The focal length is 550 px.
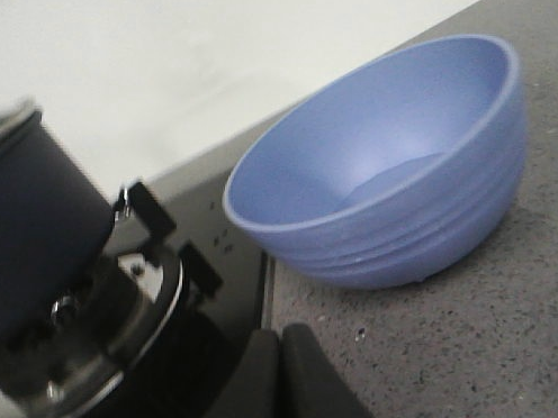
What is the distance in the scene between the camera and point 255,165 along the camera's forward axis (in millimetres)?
308

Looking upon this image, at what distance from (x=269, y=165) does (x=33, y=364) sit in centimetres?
18.3

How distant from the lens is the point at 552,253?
23.5 cm

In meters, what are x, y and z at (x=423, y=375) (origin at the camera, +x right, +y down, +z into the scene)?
(0.058, 0.067, 0.221)

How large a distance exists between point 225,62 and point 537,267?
0.411 m

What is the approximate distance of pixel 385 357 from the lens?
239mm

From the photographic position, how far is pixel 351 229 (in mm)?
209

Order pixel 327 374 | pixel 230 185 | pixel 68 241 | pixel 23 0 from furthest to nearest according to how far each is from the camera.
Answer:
1. pixel 23 0
2. pixel 68 241
3. pixel 230 185
4. pixel 327 374

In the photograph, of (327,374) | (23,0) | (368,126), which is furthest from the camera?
(23,0)

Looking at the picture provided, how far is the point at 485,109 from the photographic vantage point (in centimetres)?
28.3

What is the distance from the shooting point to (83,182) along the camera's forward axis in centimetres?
34.6

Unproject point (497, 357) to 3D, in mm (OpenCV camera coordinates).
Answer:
(83, 57, 209)

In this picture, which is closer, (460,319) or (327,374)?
(327,374)

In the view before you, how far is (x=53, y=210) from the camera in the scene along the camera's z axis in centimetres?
30.8

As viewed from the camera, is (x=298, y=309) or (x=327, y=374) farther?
(x=298, y=309)

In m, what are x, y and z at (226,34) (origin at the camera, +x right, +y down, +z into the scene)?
(-0.052, -0.174, 0.554)

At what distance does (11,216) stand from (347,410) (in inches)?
10.16

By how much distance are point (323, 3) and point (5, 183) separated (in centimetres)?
36.7

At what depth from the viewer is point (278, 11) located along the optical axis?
546 mm

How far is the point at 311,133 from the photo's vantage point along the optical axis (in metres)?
0.329

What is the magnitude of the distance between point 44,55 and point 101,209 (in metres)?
0.290

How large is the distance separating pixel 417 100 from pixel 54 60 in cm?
40.1

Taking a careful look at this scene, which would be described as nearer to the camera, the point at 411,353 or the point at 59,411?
the point at 411,353
